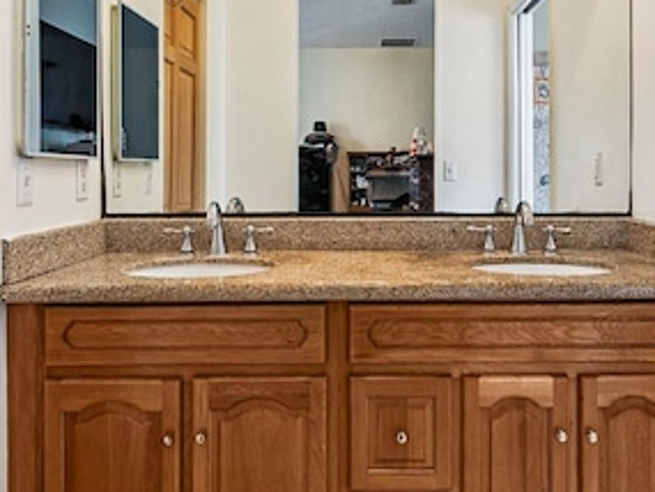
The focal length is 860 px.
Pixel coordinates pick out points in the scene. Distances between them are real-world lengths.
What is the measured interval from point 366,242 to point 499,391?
0.76 metres

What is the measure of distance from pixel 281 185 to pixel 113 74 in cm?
59

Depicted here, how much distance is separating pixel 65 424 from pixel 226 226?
2.65ft

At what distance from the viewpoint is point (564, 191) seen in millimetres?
2620

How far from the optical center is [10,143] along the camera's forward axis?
1948 mm

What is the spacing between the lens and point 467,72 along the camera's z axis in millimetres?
2630

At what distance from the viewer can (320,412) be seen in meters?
2.05

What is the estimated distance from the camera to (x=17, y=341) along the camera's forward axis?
203 centimetres

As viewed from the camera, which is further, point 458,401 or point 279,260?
point 279,260

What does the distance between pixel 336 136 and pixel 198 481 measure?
1.09 meters

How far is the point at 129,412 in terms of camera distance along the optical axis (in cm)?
206

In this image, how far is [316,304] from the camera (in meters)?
2.03

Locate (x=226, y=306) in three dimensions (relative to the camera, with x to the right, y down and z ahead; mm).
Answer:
(-230, 135, 2031)

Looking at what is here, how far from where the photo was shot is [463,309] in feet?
6.64

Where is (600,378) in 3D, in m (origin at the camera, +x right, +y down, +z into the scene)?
(0.64, 0.30, 2.03)

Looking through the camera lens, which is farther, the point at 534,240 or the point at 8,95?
the point at 534,240

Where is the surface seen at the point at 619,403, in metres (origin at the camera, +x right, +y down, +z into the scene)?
(0.68, 0.36, 2.03)

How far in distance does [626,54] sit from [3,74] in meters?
1.76

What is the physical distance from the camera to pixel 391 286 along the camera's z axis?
2010mm

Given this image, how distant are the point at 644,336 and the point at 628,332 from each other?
0.04 metres
